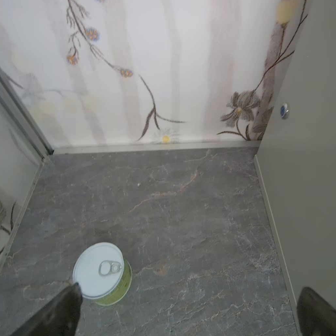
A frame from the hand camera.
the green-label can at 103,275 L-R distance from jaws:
4.9 inches to the left
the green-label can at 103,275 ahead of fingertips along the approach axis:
6.6 inches
